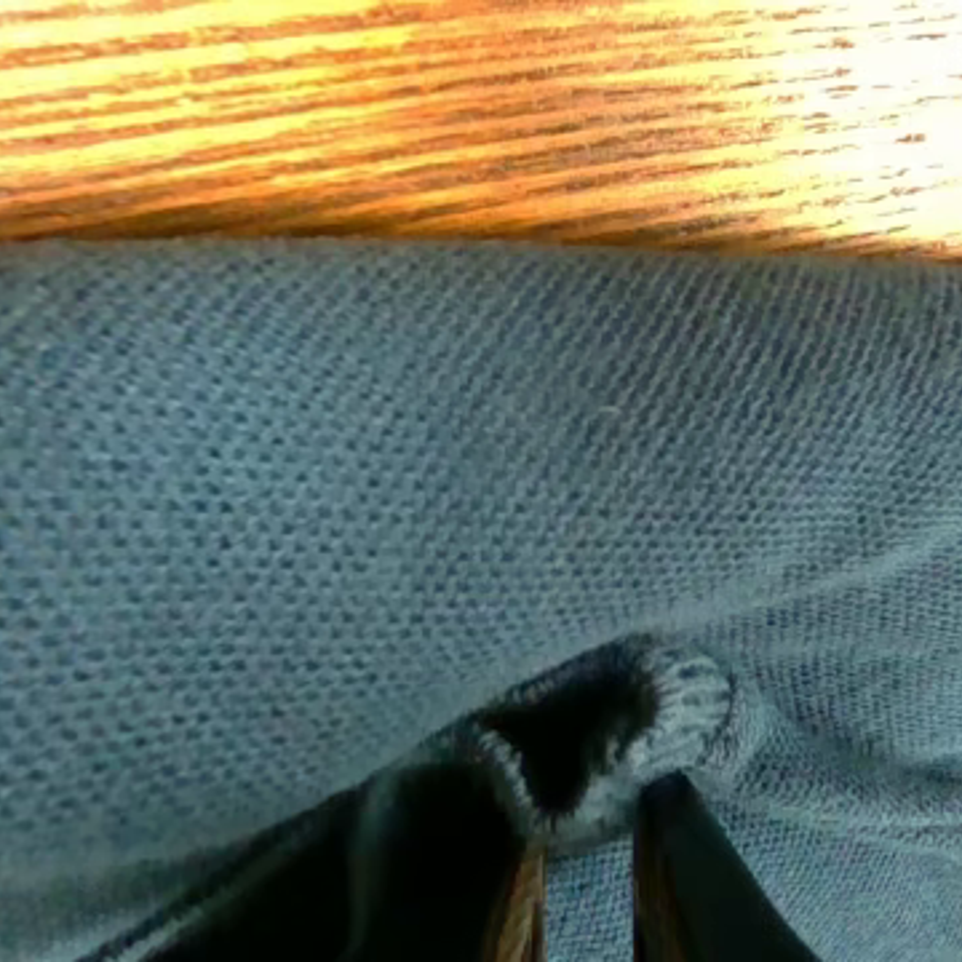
the cloth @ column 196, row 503 lateral offset from the fingertips (cm; use signs: + is right): -2.7
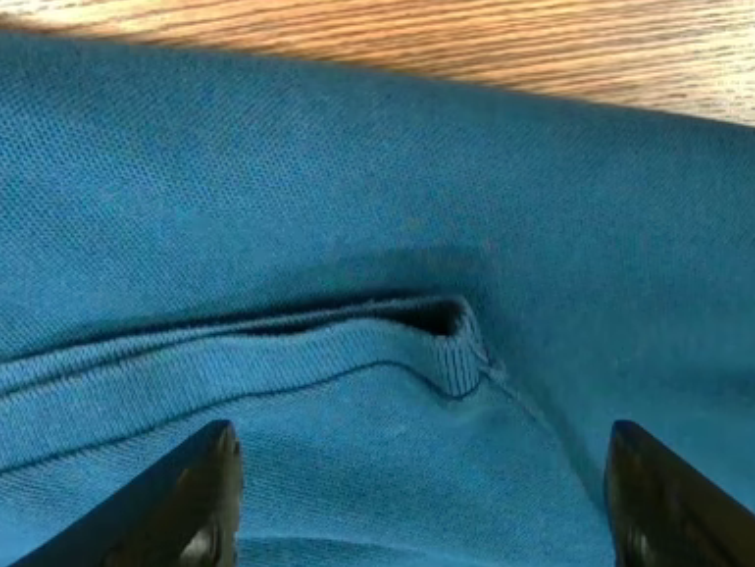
the cloth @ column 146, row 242 lateral offset from the fingertips (cm; use signs: + is right): -6.2
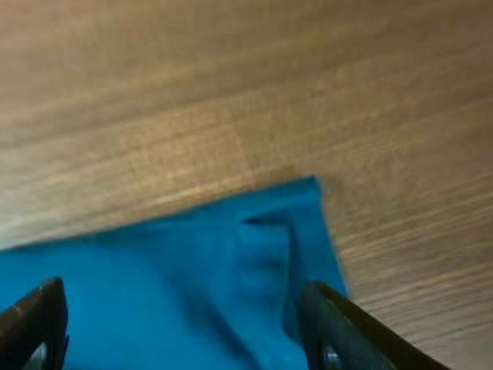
the cloth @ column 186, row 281 lateral offset from the fingertips (cm; count right as positive): -0.3
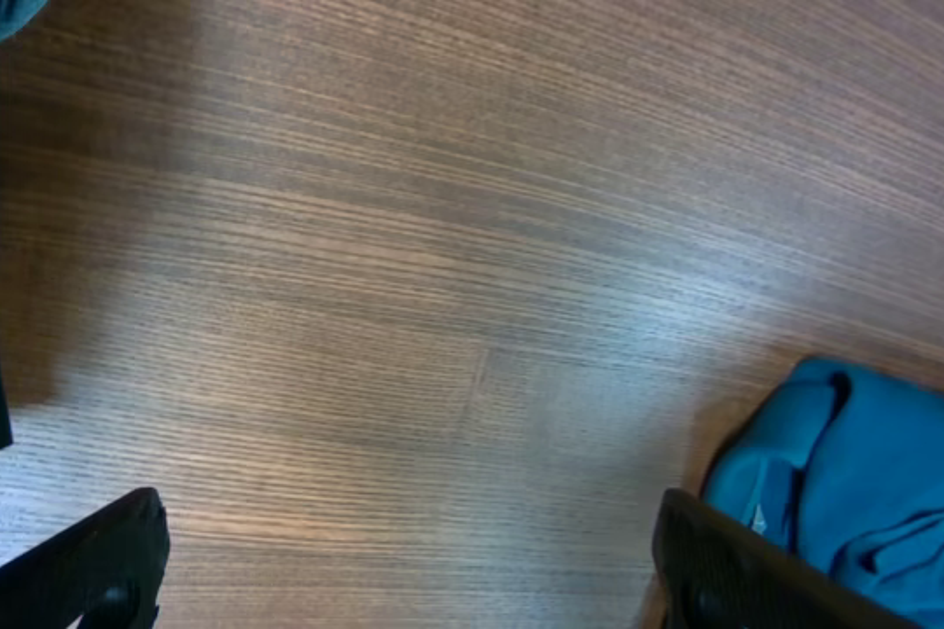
the cloth @ column 843, row 472 lateral offset from the fingertips (cm; positive means right): +21.0
